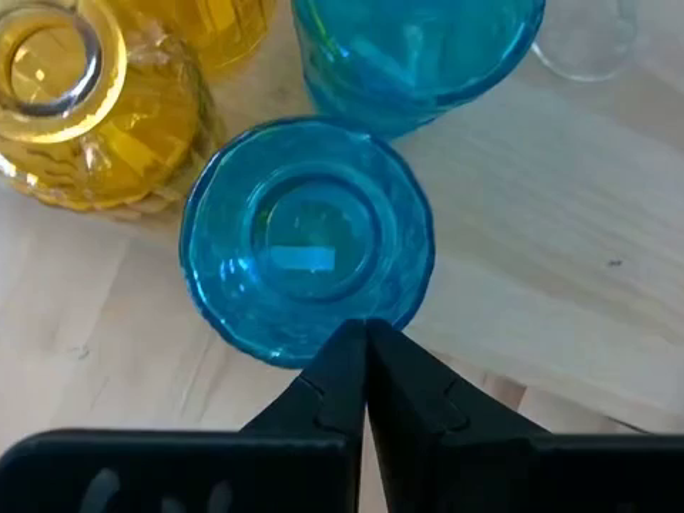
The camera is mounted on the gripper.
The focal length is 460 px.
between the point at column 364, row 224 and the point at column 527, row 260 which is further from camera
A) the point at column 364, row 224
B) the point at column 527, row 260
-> B) the point at column 527, row 260
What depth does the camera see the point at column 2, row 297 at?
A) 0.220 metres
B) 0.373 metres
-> A) 0.220 metres
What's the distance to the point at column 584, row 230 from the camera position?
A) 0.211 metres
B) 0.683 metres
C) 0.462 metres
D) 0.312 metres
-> A) 0.211 metres
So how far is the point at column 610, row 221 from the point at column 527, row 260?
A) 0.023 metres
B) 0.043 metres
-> B) 0.043 metres
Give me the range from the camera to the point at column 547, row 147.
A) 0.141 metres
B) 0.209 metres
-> B) 0.209 metres
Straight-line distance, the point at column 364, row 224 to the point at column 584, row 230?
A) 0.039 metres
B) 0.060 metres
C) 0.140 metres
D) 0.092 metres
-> C) 0.140 metres
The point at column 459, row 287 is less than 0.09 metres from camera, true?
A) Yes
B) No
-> B) No
